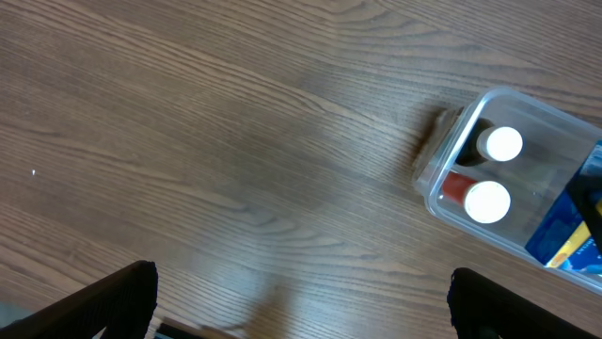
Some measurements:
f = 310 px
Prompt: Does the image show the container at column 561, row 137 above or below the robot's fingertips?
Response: In the image, the container at column 561, row 137 is above the robot's fingertips.

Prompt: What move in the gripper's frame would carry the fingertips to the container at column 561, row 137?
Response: It's 0.287 metres right, 0.043 metres down and 0.247 metres forward in the gripper's frame.

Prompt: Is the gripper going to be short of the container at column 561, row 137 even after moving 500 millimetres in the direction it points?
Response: No

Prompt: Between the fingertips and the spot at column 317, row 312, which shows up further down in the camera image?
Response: The spot at column 317, row 312 is further down in the camera image.

